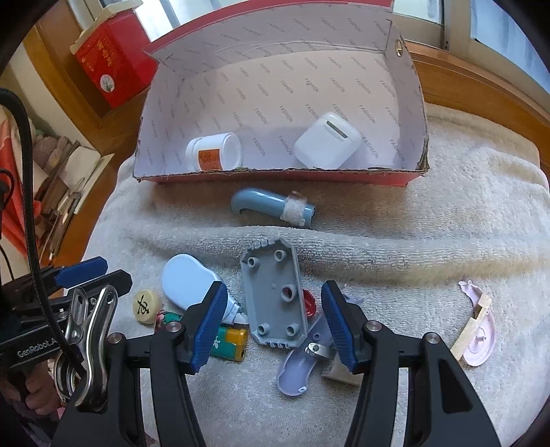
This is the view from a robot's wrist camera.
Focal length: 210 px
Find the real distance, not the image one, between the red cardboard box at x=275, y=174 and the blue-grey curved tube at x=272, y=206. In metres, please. 0.025 metres
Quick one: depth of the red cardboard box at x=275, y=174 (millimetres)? 157 millimetres
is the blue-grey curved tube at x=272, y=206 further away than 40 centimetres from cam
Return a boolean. false
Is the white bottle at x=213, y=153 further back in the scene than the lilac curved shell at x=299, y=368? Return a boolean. true
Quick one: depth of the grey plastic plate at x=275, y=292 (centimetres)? 12.9 centimetres
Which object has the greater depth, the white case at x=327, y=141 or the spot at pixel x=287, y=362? the white case at x=327, y=141
